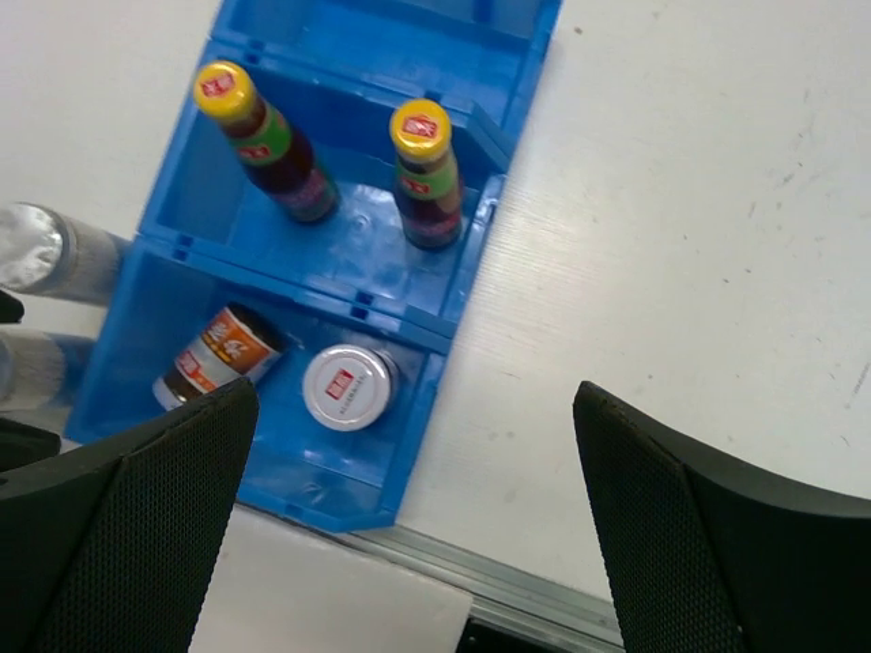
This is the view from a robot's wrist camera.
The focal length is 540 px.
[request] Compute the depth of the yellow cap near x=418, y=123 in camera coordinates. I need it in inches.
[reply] Approximately 11.4 inches.
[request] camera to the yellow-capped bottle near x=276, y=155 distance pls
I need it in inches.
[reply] Approximately 14.1 inches.
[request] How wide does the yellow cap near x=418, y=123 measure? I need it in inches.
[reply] Approximately 1.3 inches.
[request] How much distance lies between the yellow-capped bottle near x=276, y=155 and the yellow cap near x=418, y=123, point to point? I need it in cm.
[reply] Approximately 11.9 centimeters.
